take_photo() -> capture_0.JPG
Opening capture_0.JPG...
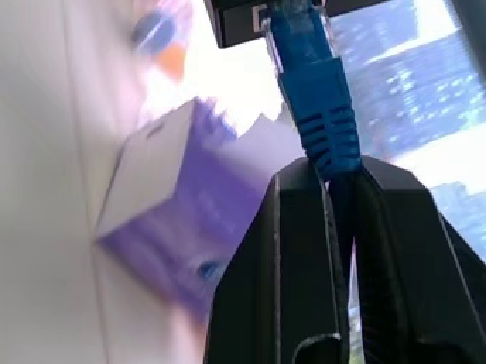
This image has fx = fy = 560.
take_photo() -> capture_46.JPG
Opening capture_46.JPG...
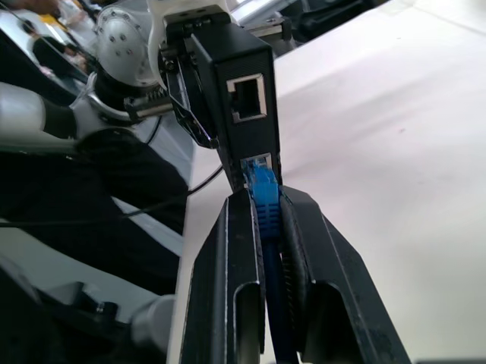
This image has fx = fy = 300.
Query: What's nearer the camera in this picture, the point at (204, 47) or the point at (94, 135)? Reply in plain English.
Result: Between the point at (94, 135) and the point at (204, 47), the nearer to the camera turns out to be the point at (204, 47).
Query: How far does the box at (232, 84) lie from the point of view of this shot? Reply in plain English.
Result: The box at (232, 84) lies at roughly 9.9cm from the camera.
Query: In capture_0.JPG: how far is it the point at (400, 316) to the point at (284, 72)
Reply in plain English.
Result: The 3D distance between the point at (400, 316) and the point at (284, 72) comes to 4.2cm.
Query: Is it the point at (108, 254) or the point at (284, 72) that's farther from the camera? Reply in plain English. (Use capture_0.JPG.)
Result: Of the pair the point at (108, 254) and the point at (284, 72), the one farther out is the point at (108, 254).
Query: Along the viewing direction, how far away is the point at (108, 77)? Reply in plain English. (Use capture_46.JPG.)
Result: The estimated depth of the point at (108, 77) from the camera is 26.0cm.
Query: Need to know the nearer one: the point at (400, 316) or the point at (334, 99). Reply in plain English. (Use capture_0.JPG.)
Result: Measured from the camera, the closer of the point at (400, 316) and the point at (334, 99) is the point at (400, 316).
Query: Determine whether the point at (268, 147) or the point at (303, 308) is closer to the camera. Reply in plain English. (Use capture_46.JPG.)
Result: For the point at (268, 147) versus the point at (303, 308), closer to the camera is the point at (303, 308).
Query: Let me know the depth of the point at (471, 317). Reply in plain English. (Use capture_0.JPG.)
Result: In camera coordinates, the point at (471, 317) has a depth of 6.2cm.
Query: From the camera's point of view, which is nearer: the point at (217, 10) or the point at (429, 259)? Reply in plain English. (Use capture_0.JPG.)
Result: The point at (217, 10) and the point at (429, 259) differ in depth, and the closer of them is the point at (429, 259).
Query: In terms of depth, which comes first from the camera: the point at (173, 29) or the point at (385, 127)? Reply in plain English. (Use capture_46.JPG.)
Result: Out of the point at (173, 29) and the point at (385, 127), closest to the camera is the point at (173, 29).
